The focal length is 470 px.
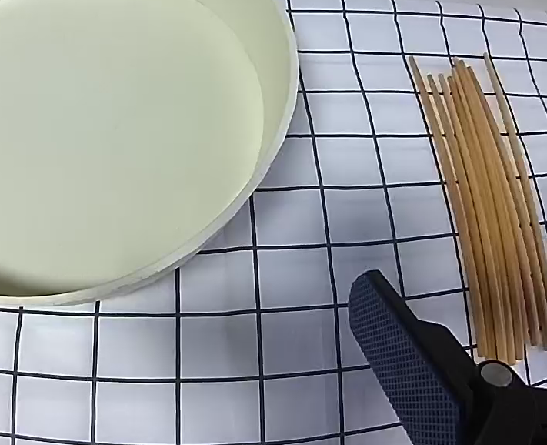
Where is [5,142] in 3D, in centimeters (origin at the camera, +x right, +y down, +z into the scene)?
(-16.8, -4.8, 26.1)

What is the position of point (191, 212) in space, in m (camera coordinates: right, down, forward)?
(-0.047, -0.005, 0.266)

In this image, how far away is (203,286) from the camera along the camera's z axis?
0.901ft

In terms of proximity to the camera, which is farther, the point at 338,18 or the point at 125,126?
the point at 338,18

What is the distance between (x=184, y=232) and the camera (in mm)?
261

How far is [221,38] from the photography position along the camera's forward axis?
1.036 ft

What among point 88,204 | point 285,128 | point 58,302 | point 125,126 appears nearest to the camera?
point 58,302

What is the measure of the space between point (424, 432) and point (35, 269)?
0.224m

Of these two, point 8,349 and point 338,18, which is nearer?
point 8,349

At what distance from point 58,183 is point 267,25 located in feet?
0.529

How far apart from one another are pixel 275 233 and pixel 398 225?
3.36 inches

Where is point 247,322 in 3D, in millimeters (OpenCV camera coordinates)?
(-13, 58, 271)

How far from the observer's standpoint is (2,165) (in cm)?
25.5

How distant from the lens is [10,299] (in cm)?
17.7

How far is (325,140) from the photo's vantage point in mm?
324

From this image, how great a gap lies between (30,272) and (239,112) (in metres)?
0.161

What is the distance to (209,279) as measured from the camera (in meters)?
0.277

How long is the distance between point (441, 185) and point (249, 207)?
0.465ft

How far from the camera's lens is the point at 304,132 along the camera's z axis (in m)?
0.323

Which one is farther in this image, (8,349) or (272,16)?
(272,16)

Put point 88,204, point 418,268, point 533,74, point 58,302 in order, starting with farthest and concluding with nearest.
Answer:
point 533,74 → point 418,268 → point 88,204 → point 58,302

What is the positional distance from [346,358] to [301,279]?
5.6 centimetres

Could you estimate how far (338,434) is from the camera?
0.255 meters
